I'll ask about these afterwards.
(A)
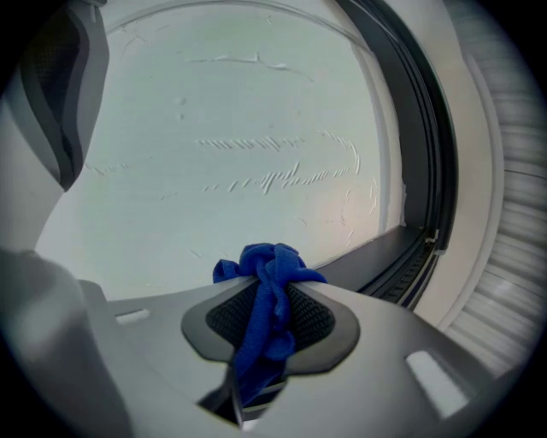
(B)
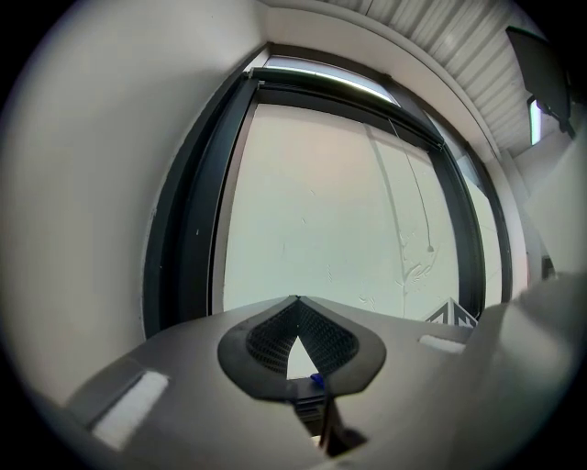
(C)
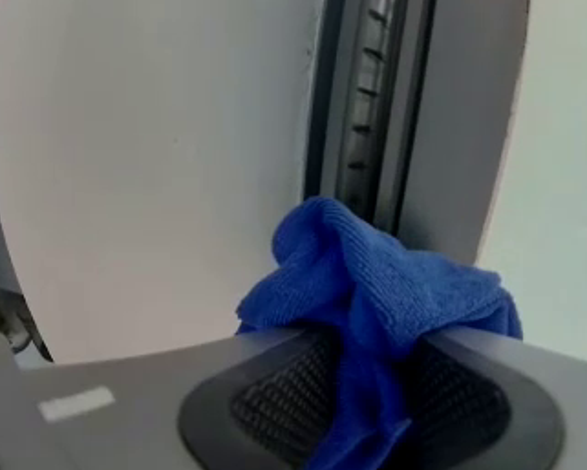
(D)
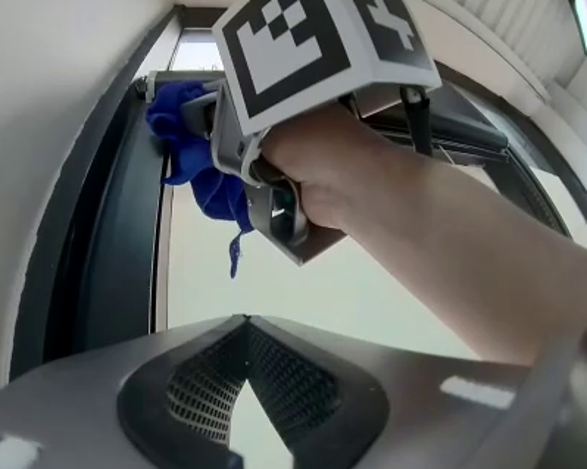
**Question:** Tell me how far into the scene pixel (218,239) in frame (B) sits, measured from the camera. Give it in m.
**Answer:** 0.186 m

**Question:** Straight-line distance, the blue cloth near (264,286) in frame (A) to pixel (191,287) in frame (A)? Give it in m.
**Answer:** 0.080 m

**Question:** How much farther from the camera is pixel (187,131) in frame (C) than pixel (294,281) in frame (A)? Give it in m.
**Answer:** 0.089 m

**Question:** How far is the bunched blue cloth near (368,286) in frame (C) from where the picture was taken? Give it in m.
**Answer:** 0.095 m

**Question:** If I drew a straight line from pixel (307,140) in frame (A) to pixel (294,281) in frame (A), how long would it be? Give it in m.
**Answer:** 0.133 m

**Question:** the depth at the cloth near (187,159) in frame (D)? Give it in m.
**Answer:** 0.170 m

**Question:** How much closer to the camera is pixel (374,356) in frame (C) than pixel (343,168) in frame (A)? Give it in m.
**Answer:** 0.037 m

